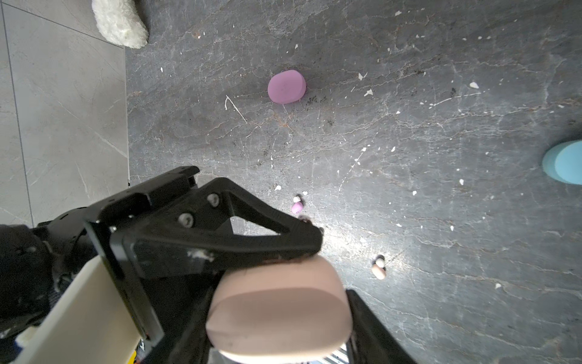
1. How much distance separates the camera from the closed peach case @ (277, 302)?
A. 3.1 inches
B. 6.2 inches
A
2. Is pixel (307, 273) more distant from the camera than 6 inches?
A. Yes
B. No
B
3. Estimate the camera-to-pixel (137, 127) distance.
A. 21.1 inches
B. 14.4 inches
A
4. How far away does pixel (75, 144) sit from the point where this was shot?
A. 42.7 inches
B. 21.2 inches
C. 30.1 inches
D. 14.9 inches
B
